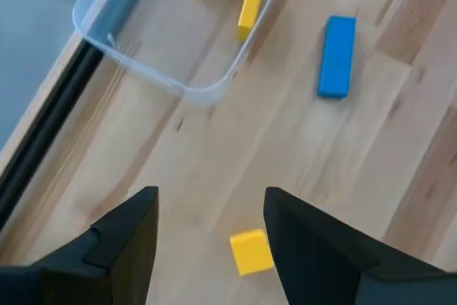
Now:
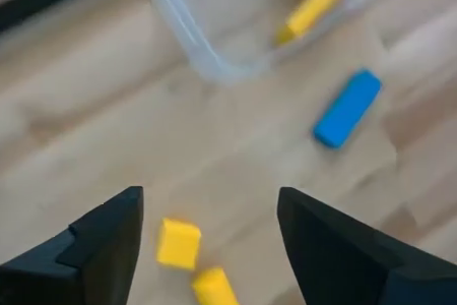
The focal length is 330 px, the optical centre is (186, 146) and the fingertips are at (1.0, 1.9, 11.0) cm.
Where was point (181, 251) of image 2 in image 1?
[255, 256]
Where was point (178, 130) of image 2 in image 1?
[203, 156]
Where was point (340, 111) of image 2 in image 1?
[329, 62]
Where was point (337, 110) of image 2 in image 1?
[327, 62]
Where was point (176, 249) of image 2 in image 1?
[249, 258]
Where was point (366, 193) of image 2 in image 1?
[402, 117]
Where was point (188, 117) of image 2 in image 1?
[205, 141]
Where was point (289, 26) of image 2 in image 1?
[240, 25]
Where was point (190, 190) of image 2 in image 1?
[239, 200]
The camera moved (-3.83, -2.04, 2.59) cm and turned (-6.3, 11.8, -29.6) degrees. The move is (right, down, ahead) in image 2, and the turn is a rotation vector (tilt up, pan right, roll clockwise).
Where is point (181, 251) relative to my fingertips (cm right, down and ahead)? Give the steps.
Match in image 1: (255, 256)
Lens distortion: small
With the camera's turn undone = (255, 256) rotated by (6.3, -11.8, 29.6) degrees = (136, 220)
Disparity in x = 136 − 181 = -45 px
Pixels from centre = 136 − 186 = -50 px
Depth = (focal length × move right − pixels from centre × move ahead) / disparity = (330 × (-3.83) − (-50) × 2.59) / (-45) = (-1263.9 − (-129.5)) / (-45) = -1134.4 / (-45) = 25.2 cm
Right of the camera = (x − centre x) × depth / focal length = (181 − 186) × 25.2 / 330 = -0.4 cm
Down from the camera = (y − centre y) × depth / focal length = (251 − 146) × 25.2 / 330 = 8.0 cm
Offset = (right, down, depth) − fingertips = (-0.4, 8.0, 25.2) − (1.0, 1.9, 11.0) = (-1.4, 6.1, 14.2) cm
Between the fingers? no
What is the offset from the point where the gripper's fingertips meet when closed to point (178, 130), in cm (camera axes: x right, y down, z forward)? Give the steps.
Match in image 1: (203, 156)
Lens distortion: small
With the camera's turn undone = (203, 156) rotated by (6.3, -11.8, 29.6) degrees = (140, 111)
Disparity in x = 140 − 178 = -38 px
Pixels from centre = 140 − 186 = -46 px
Depth = (focal length × move right − pixels from centre × move ahead) / disparity = (330 × (-3.83) − (-46) × 2.59) / (-38) = (-1263.9 − (-119.14)) / (-38) = -1144.76 / (-38) = 30.1 cm
Right of the camera = (x − centre x) × depth / focal length = (178 − 186) × 30.1 / 330 = -0.7 cm
Down from the camera = (y − centre y) × depth / focal length = (130 − 146) × 30.1 / 330 = -1.5 cm
Offset = (right, down, depth) − fingertips = (-0.7, -1.5, 30.1) − (1.0, 1.9, 11.0) = (-1.7, -3.4, 19.1) cm
Between the fingers? no
